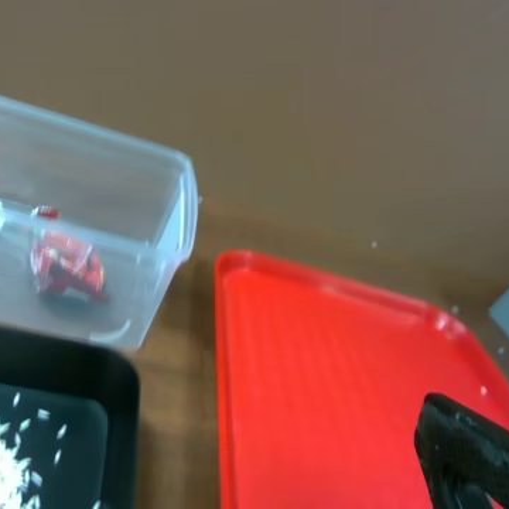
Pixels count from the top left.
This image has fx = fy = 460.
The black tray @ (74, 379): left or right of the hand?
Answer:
The answer is left.
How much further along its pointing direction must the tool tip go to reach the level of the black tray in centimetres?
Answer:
Something like 14.8 cm.
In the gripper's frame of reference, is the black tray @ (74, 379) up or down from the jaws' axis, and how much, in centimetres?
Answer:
The gripper should go 12.0 cm down.
